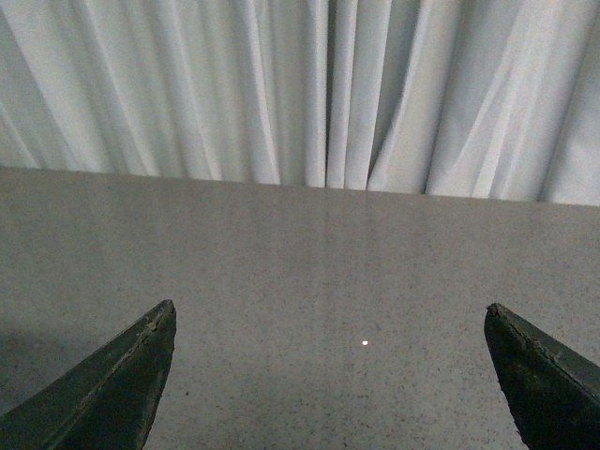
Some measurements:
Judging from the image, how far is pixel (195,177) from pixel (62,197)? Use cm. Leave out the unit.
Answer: 24.5
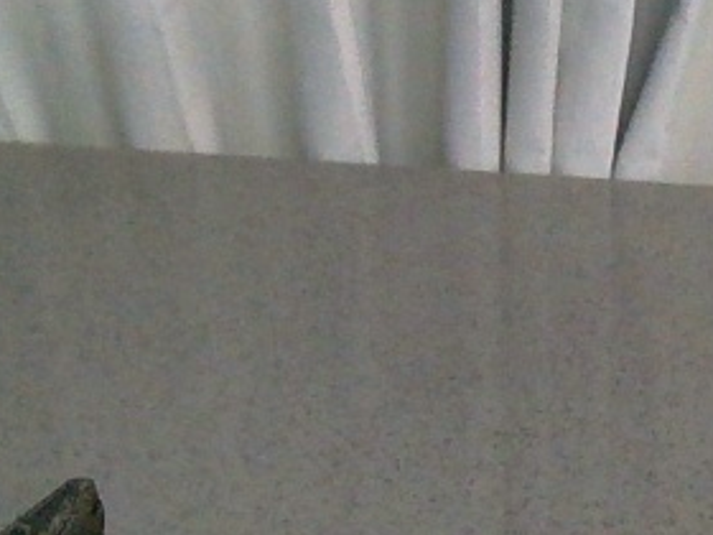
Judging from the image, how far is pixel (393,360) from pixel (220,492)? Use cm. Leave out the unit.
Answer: 11.8
